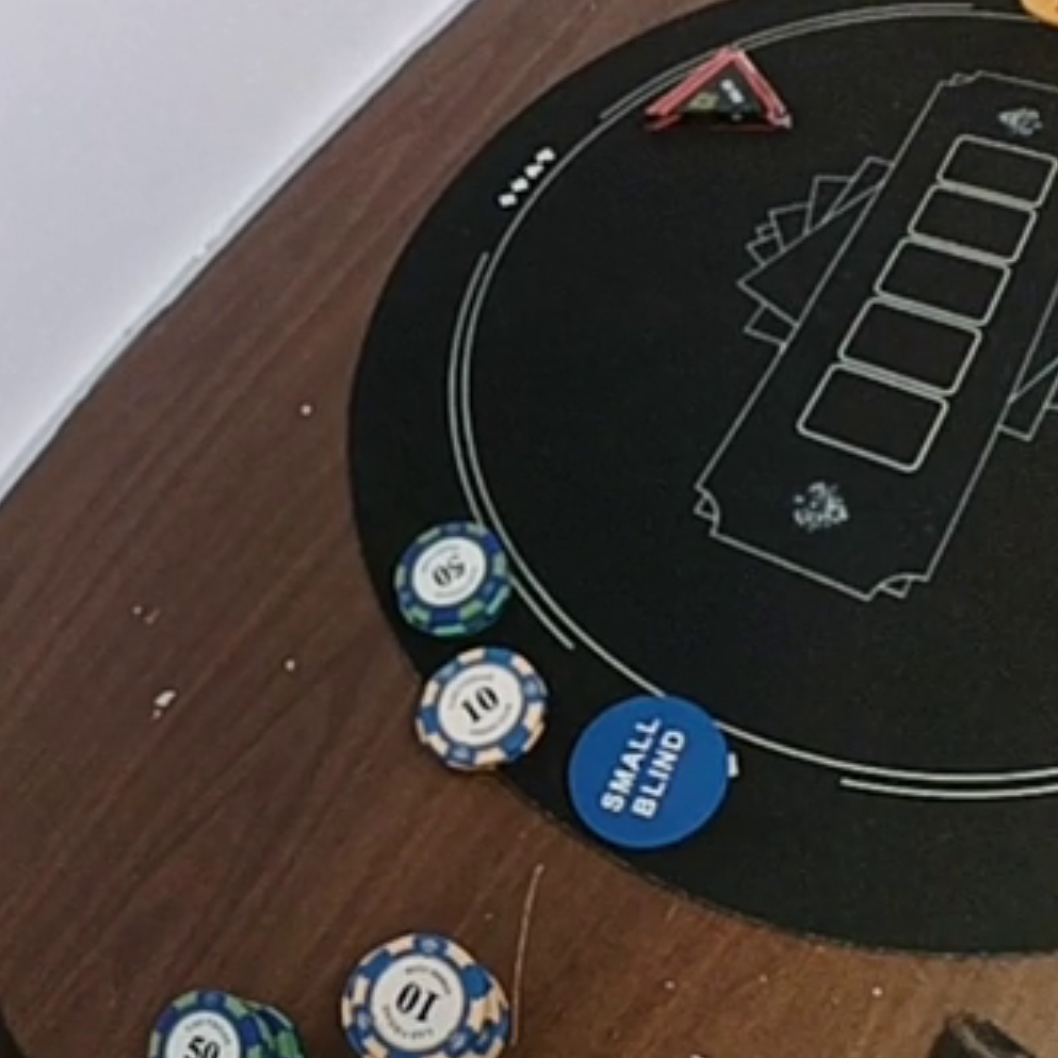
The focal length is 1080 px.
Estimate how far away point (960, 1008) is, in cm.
24.7
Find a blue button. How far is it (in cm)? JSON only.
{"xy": [650, 775], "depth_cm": 31.1}
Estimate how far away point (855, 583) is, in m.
0.323
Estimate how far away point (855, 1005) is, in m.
0.259
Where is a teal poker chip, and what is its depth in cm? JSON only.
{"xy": [458, 567], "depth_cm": 36.9}
